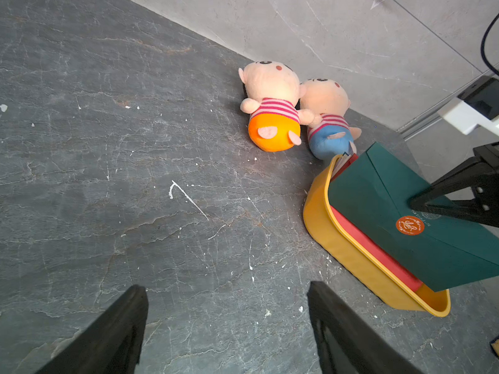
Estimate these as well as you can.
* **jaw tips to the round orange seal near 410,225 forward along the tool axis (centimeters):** 16.6
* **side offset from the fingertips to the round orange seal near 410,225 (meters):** right by 0.250
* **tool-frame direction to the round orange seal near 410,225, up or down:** down
